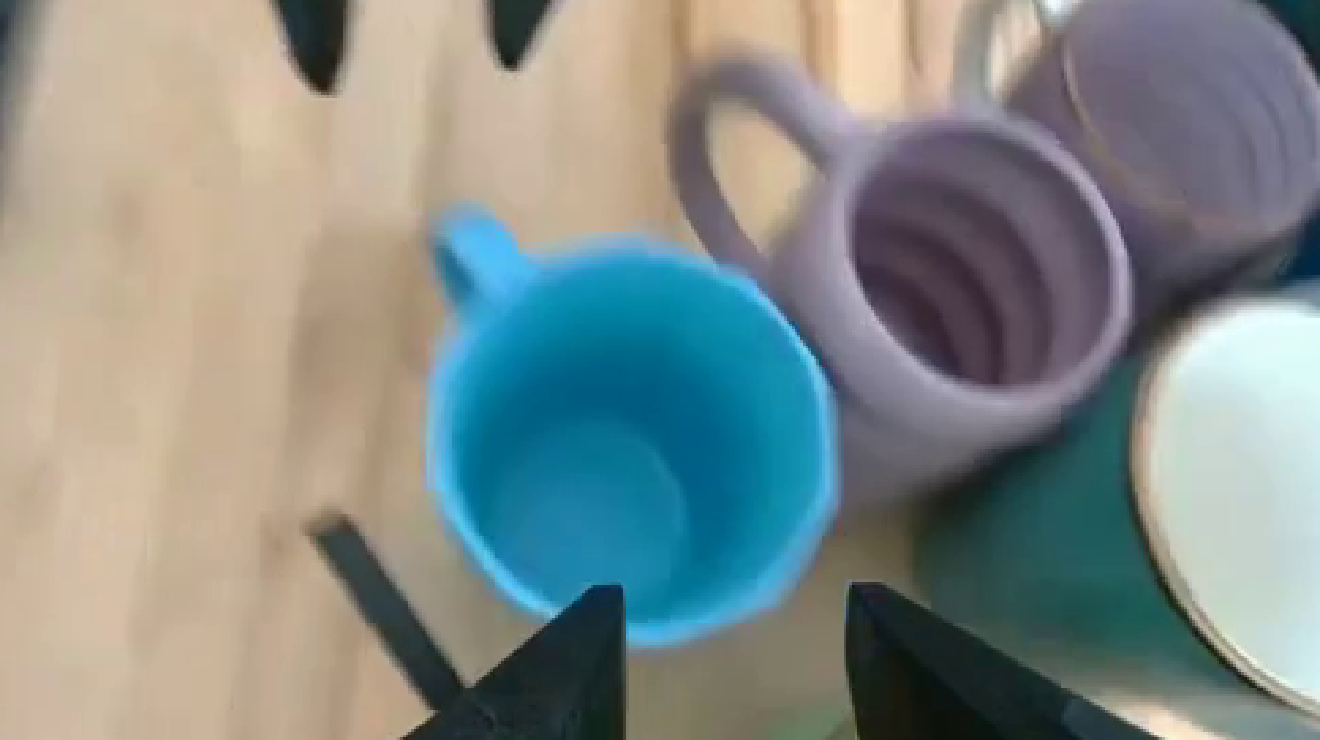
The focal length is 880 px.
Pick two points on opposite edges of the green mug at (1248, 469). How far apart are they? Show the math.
Physical span ≈ 9.5 cm
Edge pixels: (1188, 698), (1292, 304)
Span in the image = √((1292 − 1188)² + (698 − 304)²) = 407 px
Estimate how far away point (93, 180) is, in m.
0.42
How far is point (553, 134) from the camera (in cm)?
47.5
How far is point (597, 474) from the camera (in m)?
0.28
